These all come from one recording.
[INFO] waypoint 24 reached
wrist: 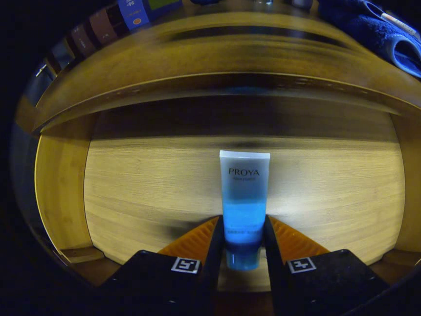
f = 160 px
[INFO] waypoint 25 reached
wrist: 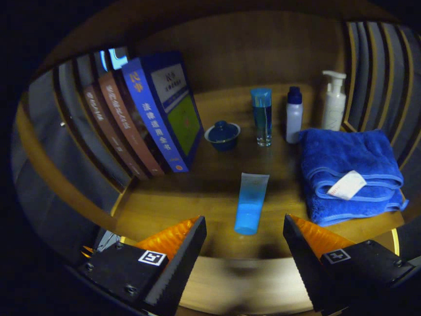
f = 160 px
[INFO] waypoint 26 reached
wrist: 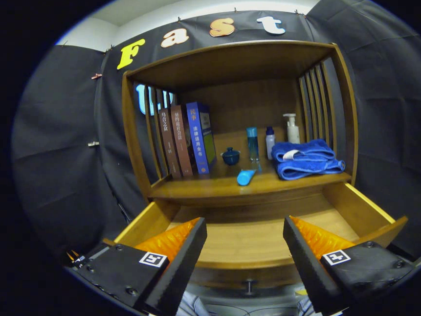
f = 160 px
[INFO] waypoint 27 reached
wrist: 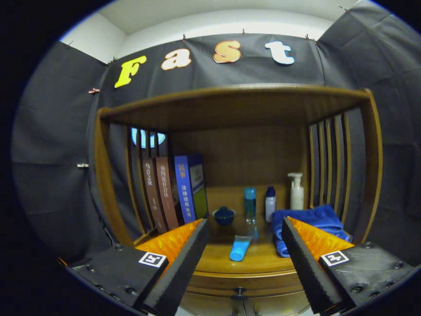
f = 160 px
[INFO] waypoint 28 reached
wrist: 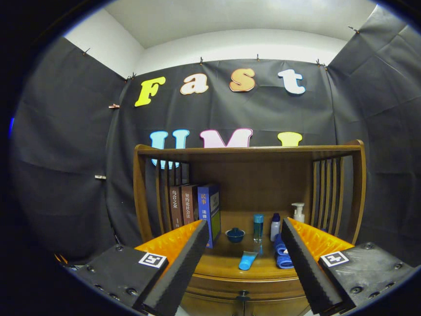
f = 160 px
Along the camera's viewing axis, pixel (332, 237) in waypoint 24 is one hundred twenty-one millimetres out.
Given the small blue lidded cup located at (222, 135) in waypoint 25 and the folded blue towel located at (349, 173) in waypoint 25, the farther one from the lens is the small blue lidded cup.
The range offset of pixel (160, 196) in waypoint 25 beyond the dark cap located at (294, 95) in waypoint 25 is sixty-three millimetres.
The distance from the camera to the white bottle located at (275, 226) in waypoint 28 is five hundred six millimetres.
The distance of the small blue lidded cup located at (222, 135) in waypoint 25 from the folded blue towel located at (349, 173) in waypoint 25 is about two hundred sixty-two millimetres.
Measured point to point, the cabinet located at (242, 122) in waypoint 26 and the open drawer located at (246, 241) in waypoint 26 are five hundred twenty-three millimetres apart.
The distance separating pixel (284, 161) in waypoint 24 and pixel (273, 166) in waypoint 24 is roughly thirteen millimetres.
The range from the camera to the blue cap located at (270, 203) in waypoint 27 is four hundred sixty-four millimetres.
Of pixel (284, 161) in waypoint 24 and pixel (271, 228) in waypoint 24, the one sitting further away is pixel (284, 161) in waypoint 24.
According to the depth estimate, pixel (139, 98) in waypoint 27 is one thousand twenty millimetres from the camera.
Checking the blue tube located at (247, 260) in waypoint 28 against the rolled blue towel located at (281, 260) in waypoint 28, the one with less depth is the rolled blue towel.
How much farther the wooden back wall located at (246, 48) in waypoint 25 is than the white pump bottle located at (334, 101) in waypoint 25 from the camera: fifty-five millimetres.
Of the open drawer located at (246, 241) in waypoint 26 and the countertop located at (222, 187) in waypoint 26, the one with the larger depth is the countertop.
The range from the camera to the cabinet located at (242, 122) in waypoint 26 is six hundred fifty-six millimetres.
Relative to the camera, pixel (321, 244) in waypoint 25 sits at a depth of seventy-two millimetres.
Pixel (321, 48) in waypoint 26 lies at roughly two hundred eleven millimetres from the camera.
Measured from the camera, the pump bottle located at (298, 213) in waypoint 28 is four hundred eighty-two millimetres away.
